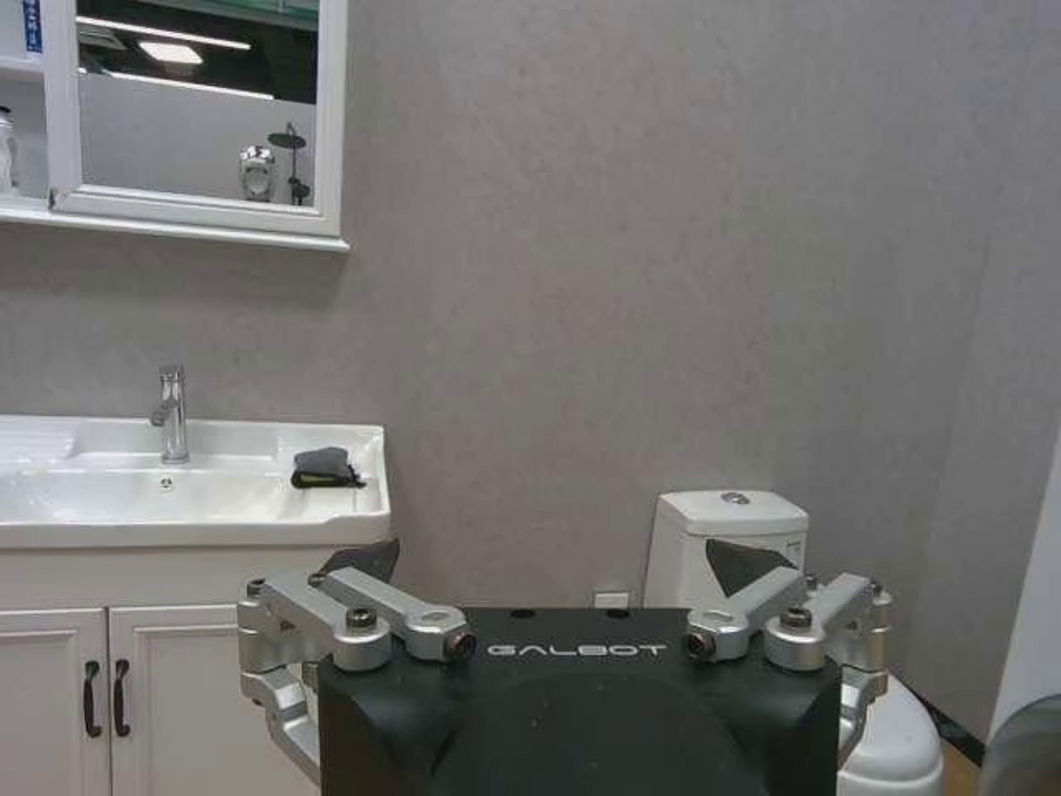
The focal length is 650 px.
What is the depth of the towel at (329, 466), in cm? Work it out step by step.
Actual size ≈ 8.7 cm
Opposite edges: (293, 468), (351, 466)
Apparent size = √((351 - 293)² + (468 - 466)²) = 58 px
Distance = focal length × actual size / apparent size = 650 × 8.7 / 58 = 97.5 cm
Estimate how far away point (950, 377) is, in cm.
136.1
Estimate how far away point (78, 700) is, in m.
0.916
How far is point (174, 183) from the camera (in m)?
1.008
